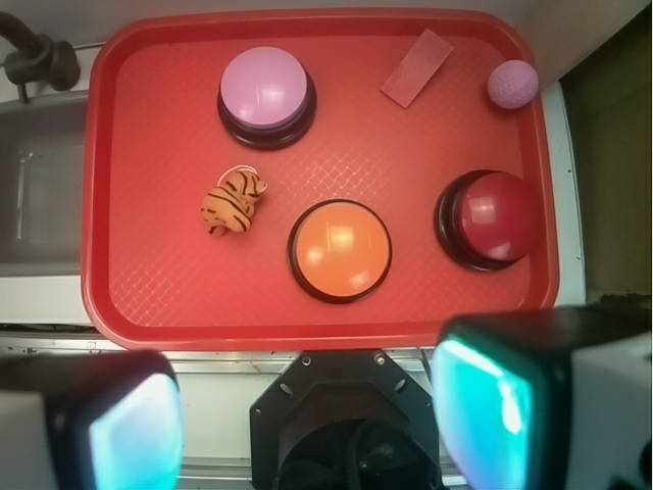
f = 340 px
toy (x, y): x=233, y=200
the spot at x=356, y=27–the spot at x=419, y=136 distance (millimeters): 119
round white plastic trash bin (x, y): Not in view.
